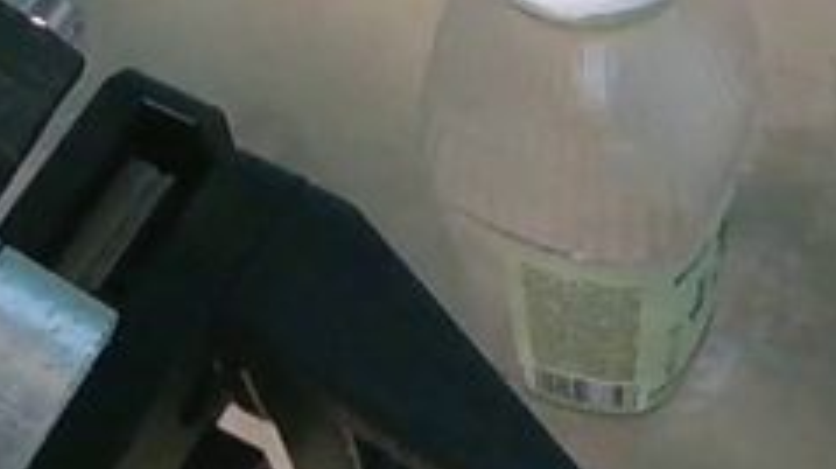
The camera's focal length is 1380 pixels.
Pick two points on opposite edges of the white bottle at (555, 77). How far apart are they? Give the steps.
Real size: about 5.9 cm
Edge pixels: (435, 56), (748, 112)
Apparent size = sqrt((748 - 435)^2 + (112 - 56)^2) = 318 px
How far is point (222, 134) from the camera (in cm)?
16.5
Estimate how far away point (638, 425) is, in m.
0.370
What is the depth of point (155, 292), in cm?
15.3
